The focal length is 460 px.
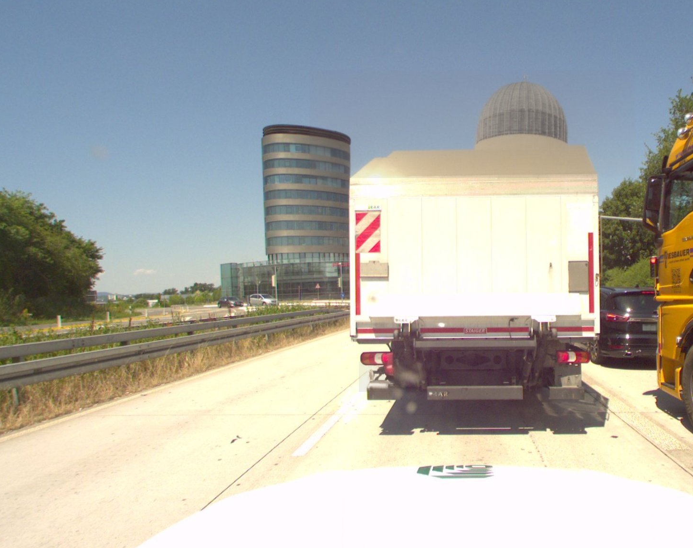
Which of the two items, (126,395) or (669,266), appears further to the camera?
(126,395)

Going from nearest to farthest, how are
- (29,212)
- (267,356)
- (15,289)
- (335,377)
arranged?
(335,377) → (267,356) → (15,289) → (29,212)

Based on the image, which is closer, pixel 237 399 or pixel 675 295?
pixel 675 295

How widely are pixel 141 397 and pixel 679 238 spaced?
7.78 meters

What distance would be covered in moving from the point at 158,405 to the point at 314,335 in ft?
32.8

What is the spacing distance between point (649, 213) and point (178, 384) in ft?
26.0

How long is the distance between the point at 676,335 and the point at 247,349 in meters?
10.2

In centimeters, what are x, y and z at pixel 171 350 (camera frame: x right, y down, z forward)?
(-324, 150, 996)

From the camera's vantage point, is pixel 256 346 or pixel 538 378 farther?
pixel 256 346

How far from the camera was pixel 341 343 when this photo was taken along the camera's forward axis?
47.6ft

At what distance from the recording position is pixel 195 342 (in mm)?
10926

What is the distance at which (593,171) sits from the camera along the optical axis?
170 inches

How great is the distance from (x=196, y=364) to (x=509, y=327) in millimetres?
7550

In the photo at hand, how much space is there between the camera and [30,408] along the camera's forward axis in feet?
22.9

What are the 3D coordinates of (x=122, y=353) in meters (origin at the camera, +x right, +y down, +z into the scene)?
(-3.62, 1.36, 8.82)

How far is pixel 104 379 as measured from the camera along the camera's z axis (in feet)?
28.6

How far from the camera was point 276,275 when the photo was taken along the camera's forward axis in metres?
52.1

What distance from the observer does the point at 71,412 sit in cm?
706

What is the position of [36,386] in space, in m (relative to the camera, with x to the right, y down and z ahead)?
(-4.38, 1.66, 7.92)

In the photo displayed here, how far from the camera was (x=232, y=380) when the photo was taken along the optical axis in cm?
888

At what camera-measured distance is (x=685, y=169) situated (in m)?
4.63

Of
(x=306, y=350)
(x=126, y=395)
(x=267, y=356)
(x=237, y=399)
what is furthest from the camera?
(x=306, y=350)

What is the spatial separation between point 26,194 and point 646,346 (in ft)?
167
